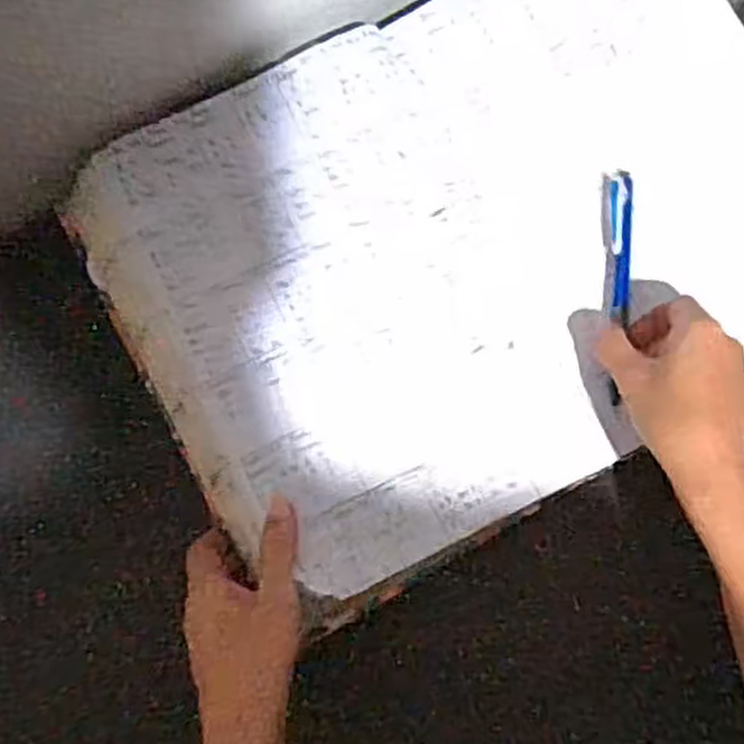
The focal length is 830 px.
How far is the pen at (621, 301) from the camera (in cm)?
49.0
